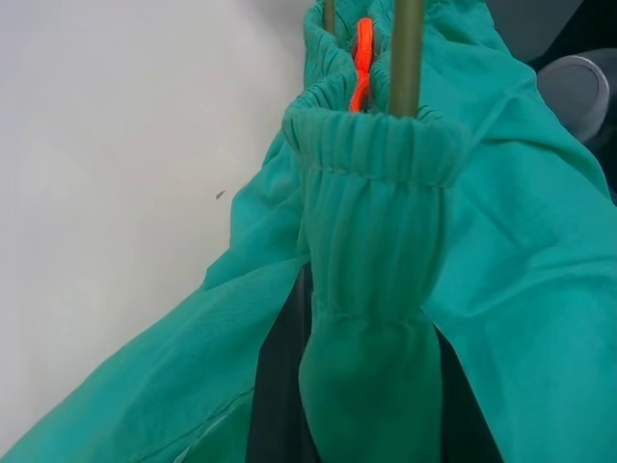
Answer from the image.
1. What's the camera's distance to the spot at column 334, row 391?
approx. 2.3in
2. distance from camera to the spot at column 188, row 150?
approx. 8.8in
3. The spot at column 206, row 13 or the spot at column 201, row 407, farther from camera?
the spot at column 206, row 13
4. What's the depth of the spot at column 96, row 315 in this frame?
approx. 7.5in
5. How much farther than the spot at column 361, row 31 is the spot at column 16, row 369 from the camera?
approx. 2.7in
